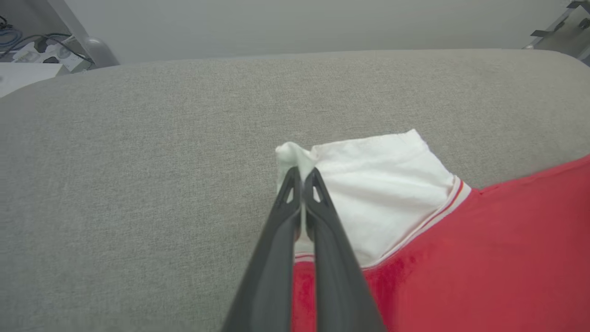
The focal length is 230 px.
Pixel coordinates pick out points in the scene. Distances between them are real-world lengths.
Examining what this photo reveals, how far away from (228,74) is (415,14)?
0.486 meters

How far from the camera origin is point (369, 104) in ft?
0.901

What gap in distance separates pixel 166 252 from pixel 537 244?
34.7cm

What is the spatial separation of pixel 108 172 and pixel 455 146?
36.8 centimetres

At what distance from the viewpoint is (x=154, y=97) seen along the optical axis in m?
0.252

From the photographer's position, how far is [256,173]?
0.217 m

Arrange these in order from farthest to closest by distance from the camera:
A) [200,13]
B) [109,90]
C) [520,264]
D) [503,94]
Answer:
[200,13] → [503,94] → [109,90] → [520,264]

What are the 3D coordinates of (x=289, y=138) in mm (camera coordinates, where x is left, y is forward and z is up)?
(4, 237, 21)

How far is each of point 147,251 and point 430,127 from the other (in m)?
0.317

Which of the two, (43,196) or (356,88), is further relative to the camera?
(356,88)

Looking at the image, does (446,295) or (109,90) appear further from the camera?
(109,90)

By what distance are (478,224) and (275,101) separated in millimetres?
247

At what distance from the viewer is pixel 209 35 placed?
0.480 m

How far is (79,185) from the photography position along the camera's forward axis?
0.198 metres

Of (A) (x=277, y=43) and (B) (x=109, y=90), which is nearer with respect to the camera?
(B) (x=109, y=90)

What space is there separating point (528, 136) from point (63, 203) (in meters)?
0.527

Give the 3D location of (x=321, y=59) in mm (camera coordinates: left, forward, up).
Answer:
(-39, 318, 140)

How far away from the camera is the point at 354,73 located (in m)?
0.307

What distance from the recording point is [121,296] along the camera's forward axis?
164 millimetres

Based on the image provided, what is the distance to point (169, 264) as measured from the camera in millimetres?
176

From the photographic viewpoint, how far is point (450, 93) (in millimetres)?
304

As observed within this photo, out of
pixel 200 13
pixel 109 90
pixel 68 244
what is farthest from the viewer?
pixel 200 13

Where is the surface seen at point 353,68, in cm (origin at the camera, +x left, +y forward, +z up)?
(-8.4, 31.5, 12.7)
